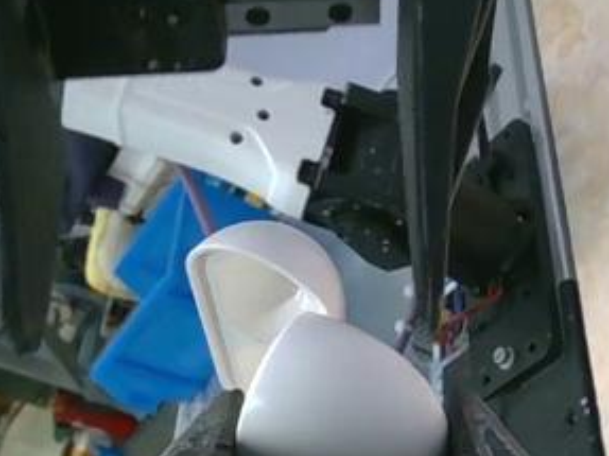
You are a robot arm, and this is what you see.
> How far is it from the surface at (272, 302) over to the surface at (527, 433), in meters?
The distance is about 0.392m.
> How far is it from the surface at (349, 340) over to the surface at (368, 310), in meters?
The distance is about 0.608m.
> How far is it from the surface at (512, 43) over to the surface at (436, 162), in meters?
The distance is about 0.556m.
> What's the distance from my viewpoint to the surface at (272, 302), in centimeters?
14.5cm or so.
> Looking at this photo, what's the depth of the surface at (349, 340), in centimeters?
About 12.3cm.
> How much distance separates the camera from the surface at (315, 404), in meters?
Looks like 0.115m.
